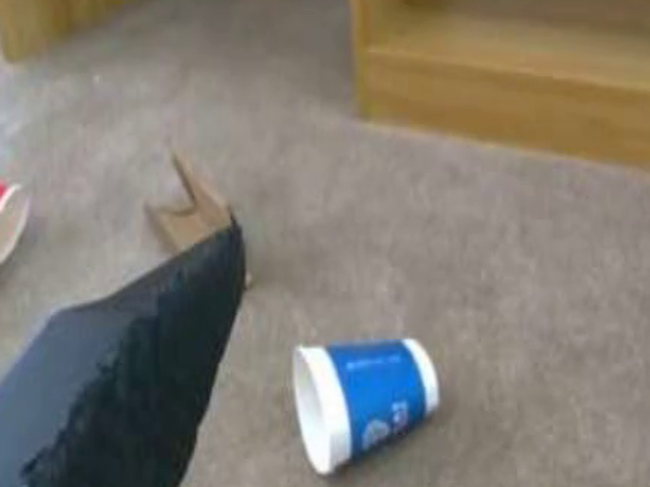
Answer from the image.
Query: What's the range from the camera to the point at (268, 81) in millimetres? Number only.
Result: 1235
Query: the camera and the point at (398, 118) less than 1900 millimetres apart?
Result: Yes.
Query: Is the gap between the camera and the point at (440, 12) smaller than 800 millimetres?
Result: No.
